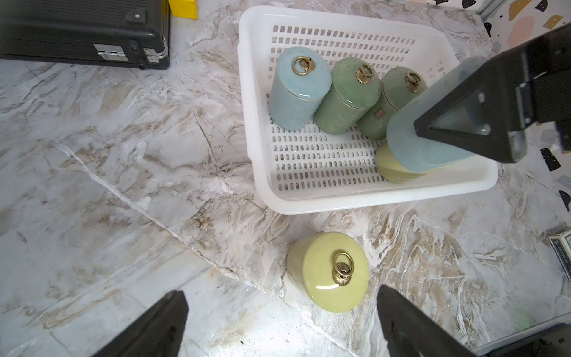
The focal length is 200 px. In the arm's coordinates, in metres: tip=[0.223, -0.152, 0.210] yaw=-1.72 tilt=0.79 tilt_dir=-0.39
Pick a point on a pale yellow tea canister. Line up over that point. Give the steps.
Pale yellow tea canister: pixel (326, 263)
Going straight down, the gripper lands at: (249, 266)
Error right in the image ≈ 0.073 m
Error up in the image ≈ 0.007 m
Image right, in the arm's axes = (cos(yaw), sin(yaw)) = (cos(-1.72), sin(-1.72)) = (-0.149, -0.989)
Image up, in the arm's axes = (-sin(yaw), cos(yaw)) = (0.989, -0.149)
Move = error right · image right + error up · image up = 0.073 · (-0.149, -0.989) + 0.007 · (0.989, -0.149) = (-0.004, -0.073) m
New position = tip + move = (0.223, -0.152) + (-0.004, -0.073) = (0.219, -0.225) m
Length of the move = √((-0.004)² + (-0.073)²) = 0.073 m
Lined up to begin with (within 0.02 m)? 0.073 ≥ 0.02, so no
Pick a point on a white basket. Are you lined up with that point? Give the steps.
White basket: pixel (316, 172)
Going straight down, the gripper lands at: (249, 266)
Error right in the image ≈ 0.104 m
Error up in the image ≈ 0.134 m
Image right, in the arm's axes = (cos(yaw), sin(yaw)) = (cos(-1.72), sin(-1.72)) = (-0.149, -0.989)
Image up, in the arm's axes = (-sin(yaw), cos(yaw)) = (0.989, -0.149)
Move = error right · image right + error up · image up = 0.104 · (-0.149, -0.989) + 0.134 · (0.989, -0.149) = (0.117, -0.123) m
New position = tip + move = (0.223, -0.152) + (0.117, -0.123) = (0.340, -0.275) m
Length of the move = √(0.117² + (-0.123)²) = 0.170 m
Lined up (within 0.02 m)? 0.170 ≥ 0.02, so no
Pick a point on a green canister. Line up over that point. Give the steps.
Green canister: pixel (354, 94)
Going straight down, the gripper lands at: (249, 266)
Error right in the image ≈ 0.126 m
Error up in the image ≈ 0.210 m
Image right, in the arm's axes = (cos(yaw), sin(yaw)) = (cos(-1.72), sin(-1.72)) = (-0.149, -0.989)
Image up, in the arm's axes = (-sin(yaw), cos(yaw)) = (0.989, -0.149)
Move = error right · image right + error up · image up = 0.126 · (-0.149, -0.989) + 0.210 · (0.989, -0.149) = (0.189, -0.156) m
New position = tip + move = (0.223, -0.152) + (0.189, -0.156) = (0.412, -0.308) m
Length of the move = √(0.189² + (-0.156)²) = 0.245 m
Lined up to begin with (within 0.02 m)? 0.245 ≥ 0.02, so no
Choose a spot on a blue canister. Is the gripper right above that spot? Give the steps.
Blue canister: pixel (302, 78)
Going straight down, the gripper lands at: (249, 266)
Error right in the image ≈ 0.050 m
Error up in the image ≈ 0.217 m
Image right, in the arm's axes = (cos(yaw), sin(yaw)) = (cos(-1.72), sin(-1.72)) = (-0.149, -0.989)
Image up, in the arm's axes = (-sin(yaw), cos(yaw)) = (0.989, -0.149)
Move = error right · image right + error up · image up = 0.050 · (-0.149, -0.989) + 0.217 · (0.989, -0.149) = (0.207, -0.082) m
New position = tip + move = (0.223, -0.152) + (0.207, -0.082) = (0.430, -0.234) m
Length of the move = √(0.207² + (-0.082)²) = 0.223 m
Lined up (within 0.02 m)? 0.223 ≥ 0.02, so no
